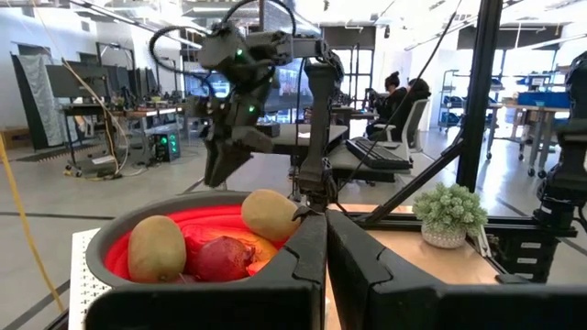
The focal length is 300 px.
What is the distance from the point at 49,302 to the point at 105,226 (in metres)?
2.05

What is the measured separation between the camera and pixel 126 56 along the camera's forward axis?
5.44 metres

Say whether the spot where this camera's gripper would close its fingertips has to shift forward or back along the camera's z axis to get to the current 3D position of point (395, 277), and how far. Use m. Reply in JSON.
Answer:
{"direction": "back", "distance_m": 0.050}

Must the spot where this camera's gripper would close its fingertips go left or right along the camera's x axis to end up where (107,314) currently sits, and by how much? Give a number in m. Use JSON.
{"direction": "left", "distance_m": 0.034}

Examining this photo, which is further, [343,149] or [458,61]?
[458,61]

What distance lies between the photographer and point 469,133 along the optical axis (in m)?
0.69

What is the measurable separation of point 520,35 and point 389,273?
21.699ft

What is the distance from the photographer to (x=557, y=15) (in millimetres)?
4800

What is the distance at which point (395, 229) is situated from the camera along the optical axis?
0.75m

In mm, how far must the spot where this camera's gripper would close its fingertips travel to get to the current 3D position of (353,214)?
717

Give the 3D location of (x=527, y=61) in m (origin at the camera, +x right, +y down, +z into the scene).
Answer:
(3.930, -1.799, 4.975)

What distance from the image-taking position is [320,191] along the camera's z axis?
75.3 cm

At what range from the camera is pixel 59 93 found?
3651 millimetres

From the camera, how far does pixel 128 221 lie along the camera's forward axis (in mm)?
292

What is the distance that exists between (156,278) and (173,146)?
5.14 metres

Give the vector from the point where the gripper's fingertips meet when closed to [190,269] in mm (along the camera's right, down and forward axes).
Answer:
(-106, 74, 159)

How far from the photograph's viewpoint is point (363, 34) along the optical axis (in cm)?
529.7

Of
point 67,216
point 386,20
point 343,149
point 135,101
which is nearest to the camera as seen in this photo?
point 343,149

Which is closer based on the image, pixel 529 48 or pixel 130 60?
pixel 529 48

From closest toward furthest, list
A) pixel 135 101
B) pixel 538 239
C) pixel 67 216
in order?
pixel 538 239 < pixel 67 216 < pixel 135 101

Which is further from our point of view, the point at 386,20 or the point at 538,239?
the point at 386,20

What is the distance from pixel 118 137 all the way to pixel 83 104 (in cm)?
75.1

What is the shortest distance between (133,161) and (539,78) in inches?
260.51

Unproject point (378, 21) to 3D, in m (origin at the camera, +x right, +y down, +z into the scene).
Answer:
(1.456, -2.586, 5.211)

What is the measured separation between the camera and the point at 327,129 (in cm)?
74.6

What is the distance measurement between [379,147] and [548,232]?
71.4 centimetres

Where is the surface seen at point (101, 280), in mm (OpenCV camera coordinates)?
(-128, 74, 194)
